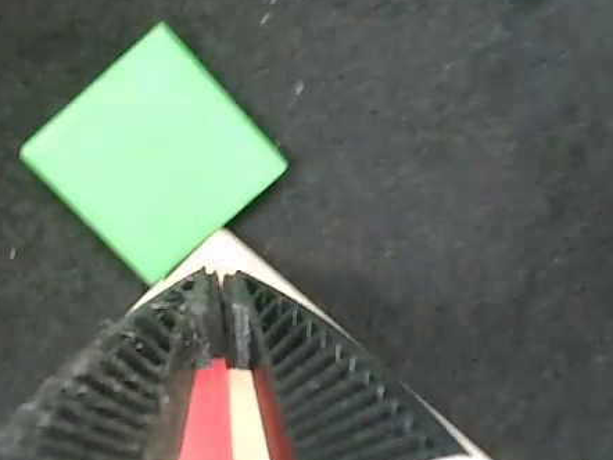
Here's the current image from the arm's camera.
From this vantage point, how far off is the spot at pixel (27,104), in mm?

118

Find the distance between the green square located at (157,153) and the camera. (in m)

0.122

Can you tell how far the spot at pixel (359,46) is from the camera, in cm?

12.8

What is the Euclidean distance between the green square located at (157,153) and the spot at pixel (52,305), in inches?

1.5

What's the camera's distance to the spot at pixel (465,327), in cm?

14.6

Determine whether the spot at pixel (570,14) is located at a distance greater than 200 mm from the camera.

no

